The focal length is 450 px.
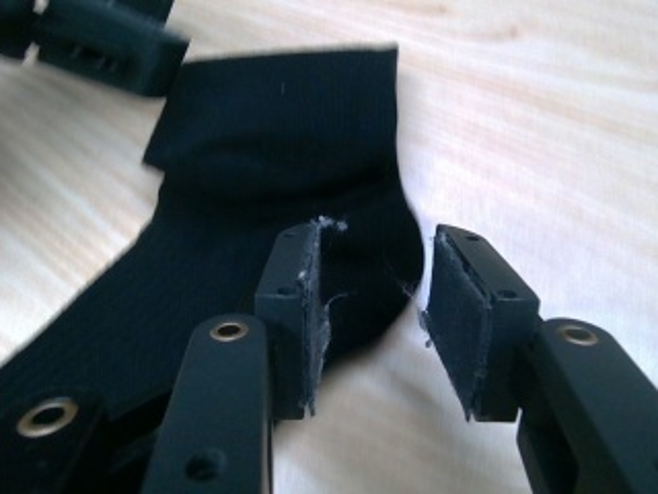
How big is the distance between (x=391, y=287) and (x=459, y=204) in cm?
4.3

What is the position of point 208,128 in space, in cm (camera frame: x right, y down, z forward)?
(-4.0, -3.9, 14.9)

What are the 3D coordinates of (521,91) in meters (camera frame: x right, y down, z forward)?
(0.073, -0.059, 0.168)

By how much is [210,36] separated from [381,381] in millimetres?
169

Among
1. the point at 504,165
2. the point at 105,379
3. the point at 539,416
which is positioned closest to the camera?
the point at 539,416

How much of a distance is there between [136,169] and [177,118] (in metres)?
0.029

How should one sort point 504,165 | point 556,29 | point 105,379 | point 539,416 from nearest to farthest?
point 539,416 < point 105,379 < point 504,165 < point 556,29

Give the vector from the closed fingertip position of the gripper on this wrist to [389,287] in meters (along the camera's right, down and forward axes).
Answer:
(0.005, 0.005, 0.014)

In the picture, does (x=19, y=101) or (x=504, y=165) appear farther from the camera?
(x=19, y=101)

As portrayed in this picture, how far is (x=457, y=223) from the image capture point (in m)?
0.145

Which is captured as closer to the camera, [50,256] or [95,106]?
[50,256]

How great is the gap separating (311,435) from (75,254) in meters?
0.104

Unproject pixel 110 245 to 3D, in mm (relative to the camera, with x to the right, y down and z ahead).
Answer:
(-76, 0, 157)

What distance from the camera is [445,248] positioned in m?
0.089

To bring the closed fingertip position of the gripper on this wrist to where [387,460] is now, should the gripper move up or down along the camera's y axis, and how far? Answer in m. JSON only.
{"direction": "down", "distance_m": 0.049}

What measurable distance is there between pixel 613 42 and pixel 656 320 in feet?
0.380

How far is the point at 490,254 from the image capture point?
3.27 inches

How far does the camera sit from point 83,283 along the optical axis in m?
0.152

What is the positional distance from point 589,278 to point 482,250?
0.069 meters

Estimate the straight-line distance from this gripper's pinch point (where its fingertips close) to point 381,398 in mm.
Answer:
37

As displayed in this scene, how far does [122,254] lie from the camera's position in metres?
0.154

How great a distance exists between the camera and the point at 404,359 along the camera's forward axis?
12.8 cm

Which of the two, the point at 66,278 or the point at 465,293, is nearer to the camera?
the point at 465,293

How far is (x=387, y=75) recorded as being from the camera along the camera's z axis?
0.165 metres

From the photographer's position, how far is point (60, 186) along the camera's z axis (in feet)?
0.566

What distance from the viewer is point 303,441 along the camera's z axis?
12.1 cm

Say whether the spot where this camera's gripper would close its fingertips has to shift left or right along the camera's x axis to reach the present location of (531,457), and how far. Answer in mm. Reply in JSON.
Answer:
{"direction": "right", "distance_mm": 19}
